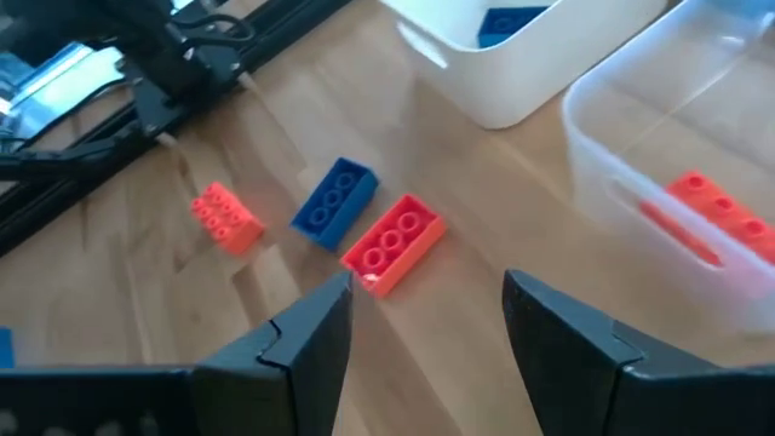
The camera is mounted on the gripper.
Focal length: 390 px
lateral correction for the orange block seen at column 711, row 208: right
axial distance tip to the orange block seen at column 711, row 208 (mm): 91
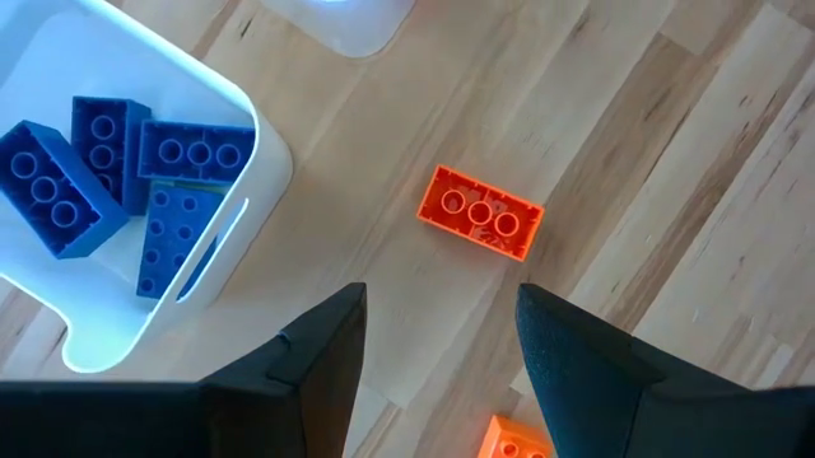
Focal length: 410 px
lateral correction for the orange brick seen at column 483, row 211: right
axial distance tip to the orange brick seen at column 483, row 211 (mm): 125
